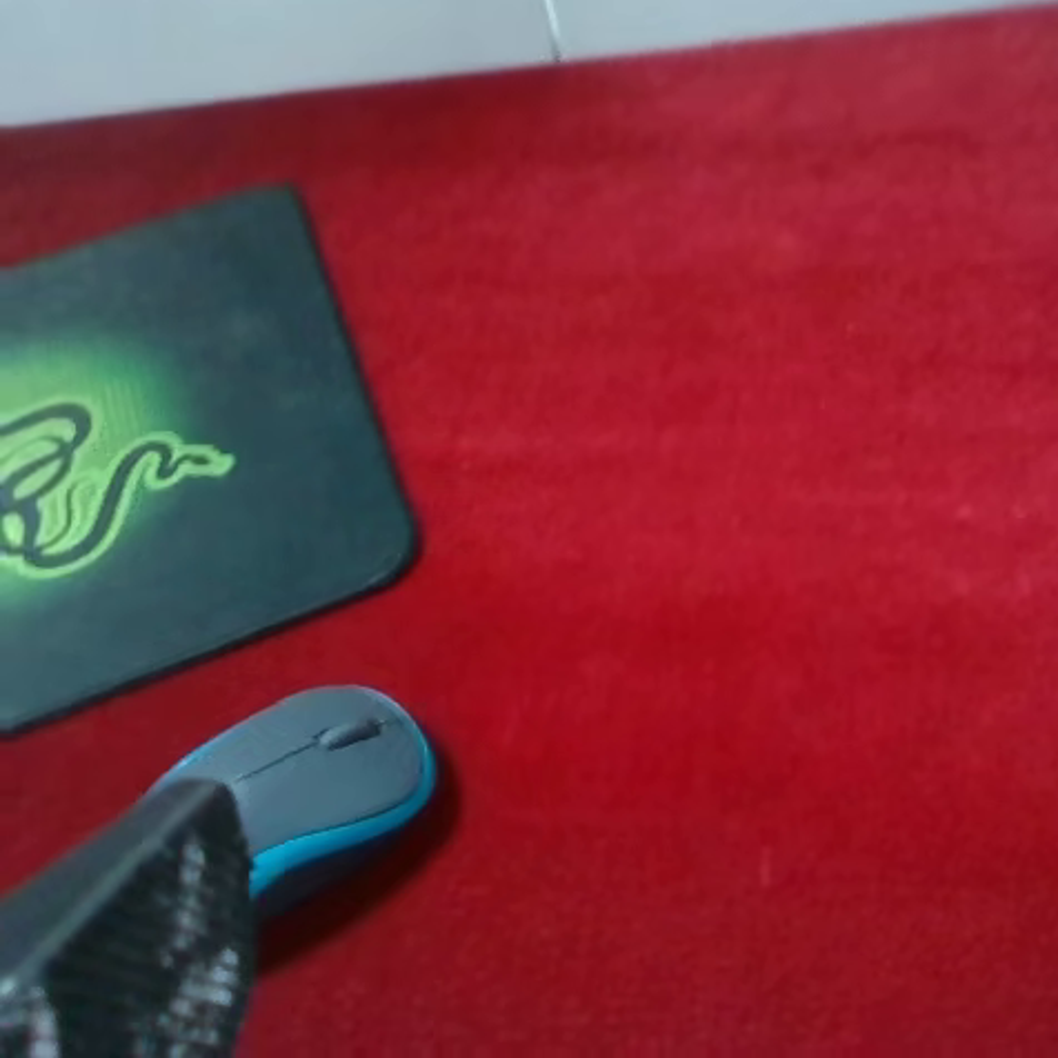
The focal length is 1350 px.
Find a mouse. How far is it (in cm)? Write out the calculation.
Pixel: (312, 781)
Opposite edges: (249, 717), (360, 858)
Size in the image = √((360 - 249)² + (858 - 717)²) = 179 px
Actual size ≈ 5.6 cm
Distance from the camera = focal length × actual size / size in the image = 1350 × 5.6 / 179 = 42.2 cm
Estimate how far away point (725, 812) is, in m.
0.414
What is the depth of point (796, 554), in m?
0.471
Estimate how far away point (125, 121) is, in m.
0.677
